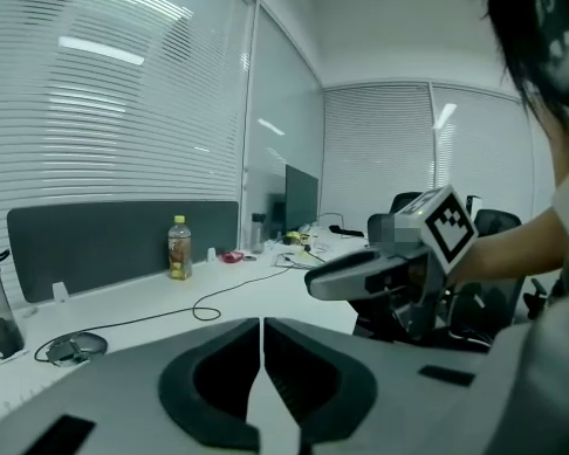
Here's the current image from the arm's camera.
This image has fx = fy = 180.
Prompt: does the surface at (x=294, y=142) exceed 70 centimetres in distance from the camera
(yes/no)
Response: yes

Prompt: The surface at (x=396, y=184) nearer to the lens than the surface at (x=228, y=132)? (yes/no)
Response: no

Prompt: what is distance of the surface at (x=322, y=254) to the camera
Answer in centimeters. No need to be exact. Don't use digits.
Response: ninety-five centimetres

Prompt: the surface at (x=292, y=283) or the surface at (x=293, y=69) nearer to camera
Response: the surface at (x=292, y=283)

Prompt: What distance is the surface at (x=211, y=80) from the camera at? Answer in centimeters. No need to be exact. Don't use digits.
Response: fifty-nine centimetres

